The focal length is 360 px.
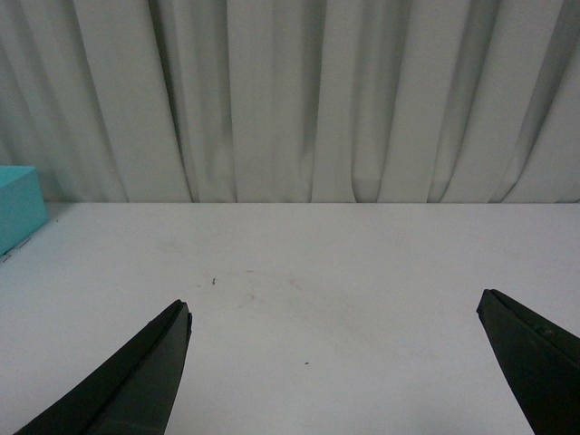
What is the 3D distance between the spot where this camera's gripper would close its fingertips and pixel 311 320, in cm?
35.8

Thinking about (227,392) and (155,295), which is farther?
(155,295)

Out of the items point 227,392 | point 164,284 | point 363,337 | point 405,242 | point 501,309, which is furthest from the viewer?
point 405,242

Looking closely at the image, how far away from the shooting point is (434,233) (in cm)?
62.3

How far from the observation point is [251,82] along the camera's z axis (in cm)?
54.8

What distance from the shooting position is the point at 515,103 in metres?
0.555

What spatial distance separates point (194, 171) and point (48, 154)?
25.3 centimetres

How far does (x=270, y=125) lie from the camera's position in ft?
1.919

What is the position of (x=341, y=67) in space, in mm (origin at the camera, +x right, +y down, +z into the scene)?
(75, -230, 534)

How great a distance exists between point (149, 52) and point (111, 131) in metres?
0.151

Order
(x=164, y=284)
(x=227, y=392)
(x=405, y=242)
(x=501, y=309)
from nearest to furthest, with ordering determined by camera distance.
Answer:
1. (x=501, y=309)
2. (x=227, y=392)
3. (x=164, y=284)
4. (x=405, y=242)

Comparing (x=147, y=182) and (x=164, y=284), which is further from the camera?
(x=147, y=182)

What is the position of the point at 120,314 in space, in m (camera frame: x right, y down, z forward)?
(-0.216, 0.119, 0.457)

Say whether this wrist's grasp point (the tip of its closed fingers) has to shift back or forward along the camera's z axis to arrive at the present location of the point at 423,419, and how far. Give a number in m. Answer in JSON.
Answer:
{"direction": "forward", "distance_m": 0.235}

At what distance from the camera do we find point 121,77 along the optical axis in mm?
547

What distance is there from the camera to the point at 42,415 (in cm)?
6.2

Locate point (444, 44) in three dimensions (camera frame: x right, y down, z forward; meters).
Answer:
(0.222, -0.255, 0.515)

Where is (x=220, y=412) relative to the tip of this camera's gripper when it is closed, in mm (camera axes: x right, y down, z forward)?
(-74, 160, 242)

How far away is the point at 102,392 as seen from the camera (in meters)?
0.066

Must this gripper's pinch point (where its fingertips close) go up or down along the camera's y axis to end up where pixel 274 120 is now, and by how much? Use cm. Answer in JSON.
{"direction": "up", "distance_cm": 18.5}

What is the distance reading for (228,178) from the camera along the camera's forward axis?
25.51 inches

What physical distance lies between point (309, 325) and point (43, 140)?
544mm

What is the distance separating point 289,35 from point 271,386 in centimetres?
46.2

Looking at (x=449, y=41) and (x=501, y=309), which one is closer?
(x=501, y=309)

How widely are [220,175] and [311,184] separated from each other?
0.163 meters

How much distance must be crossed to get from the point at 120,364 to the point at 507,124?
0.658 m

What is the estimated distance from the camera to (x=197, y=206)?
715mm
